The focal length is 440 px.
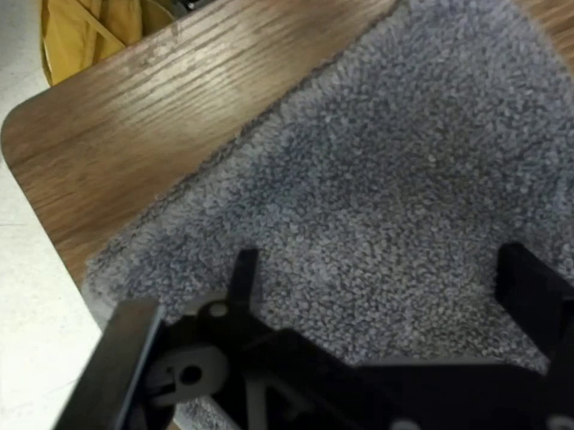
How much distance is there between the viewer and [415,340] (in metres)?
0.171

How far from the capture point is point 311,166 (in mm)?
164

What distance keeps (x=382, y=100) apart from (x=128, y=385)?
0.121 metres

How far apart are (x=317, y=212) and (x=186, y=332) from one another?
72 millimetres

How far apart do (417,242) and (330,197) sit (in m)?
0.037

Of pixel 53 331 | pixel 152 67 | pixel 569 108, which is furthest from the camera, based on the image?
pixel 53 331

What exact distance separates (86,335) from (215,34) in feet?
3.363

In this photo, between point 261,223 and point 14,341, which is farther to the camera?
point 14,341

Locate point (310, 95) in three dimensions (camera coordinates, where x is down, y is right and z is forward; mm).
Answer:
(-44, 9, 162)

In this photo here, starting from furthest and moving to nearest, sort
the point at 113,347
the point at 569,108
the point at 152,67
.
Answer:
the point at 152,67 → the point at 569,108 → the point at 113,347

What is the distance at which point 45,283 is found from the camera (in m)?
1.018

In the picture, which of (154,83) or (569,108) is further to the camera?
(154,83)

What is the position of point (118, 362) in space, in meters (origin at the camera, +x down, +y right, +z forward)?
(0.031, -0.035, 0.094)

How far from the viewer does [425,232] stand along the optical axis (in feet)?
0.535

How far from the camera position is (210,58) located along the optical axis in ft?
0.568

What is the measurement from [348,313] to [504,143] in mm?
86

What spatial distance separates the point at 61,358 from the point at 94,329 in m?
0.113

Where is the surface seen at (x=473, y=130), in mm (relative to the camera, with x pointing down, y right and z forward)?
(-31, 67, 155)

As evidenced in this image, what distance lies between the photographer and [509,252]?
0.149 meters

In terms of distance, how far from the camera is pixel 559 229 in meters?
0.157

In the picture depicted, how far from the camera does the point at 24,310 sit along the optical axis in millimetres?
1037

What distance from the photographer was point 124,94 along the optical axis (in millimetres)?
179

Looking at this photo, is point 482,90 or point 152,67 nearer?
point 482,90
